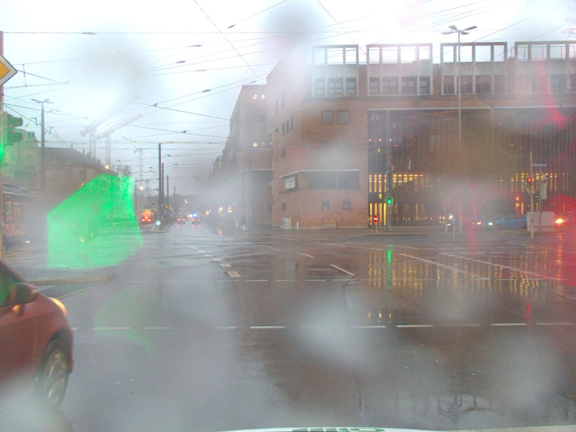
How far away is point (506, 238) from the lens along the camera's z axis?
3474cm

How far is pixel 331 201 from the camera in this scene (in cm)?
6652

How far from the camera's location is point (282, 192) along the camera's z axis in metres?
76.9

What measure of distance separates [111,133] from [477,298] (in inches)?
1385

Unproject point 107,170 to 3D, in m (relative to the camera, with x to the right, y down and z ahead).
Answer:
(-3.46, -0.84, 11.27)

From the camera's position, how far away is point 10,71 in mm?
10439

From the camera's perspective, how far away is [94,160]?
36.5 feet

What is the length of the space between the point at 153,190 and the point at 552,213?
36.0 m

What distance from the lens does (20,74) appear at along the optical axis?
34.3 feet

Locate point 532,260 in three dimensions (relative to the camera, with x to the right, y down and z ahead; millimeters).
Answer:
(13472, 2338, 31553)

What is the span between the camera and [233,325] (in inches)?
318

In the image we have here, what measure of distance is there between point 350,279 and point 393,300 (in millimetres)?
3905

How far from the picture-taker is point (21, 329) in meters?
3.82

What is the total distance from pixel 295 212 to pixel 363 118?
13.4 metres

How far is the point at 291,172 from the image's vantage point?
71.4 m

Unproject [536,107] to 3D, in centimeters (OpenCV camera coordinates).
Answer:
(2811, -1170, 6476)

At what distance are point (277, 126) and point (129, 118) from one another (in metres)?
69.0

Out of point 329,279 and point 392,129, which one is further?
point 392,129

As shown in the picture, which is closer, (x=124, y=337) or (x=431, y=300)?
(x=124, y=337)

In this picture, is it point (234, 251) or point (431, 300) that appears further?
point (234, 251)

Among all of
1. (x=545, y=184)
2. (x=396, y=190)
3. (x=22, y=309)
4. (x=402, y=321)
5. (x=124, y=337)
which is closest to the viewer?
(x=22, y=309)

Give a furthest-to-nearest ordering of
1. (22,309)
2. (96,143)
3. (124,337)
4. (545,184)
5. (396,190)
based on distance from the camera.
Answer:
1. (396,190)
2. (545,184)
3. (96,143)
4. (124,337)
5. (22,309)

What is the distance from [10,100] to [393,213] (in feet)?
188
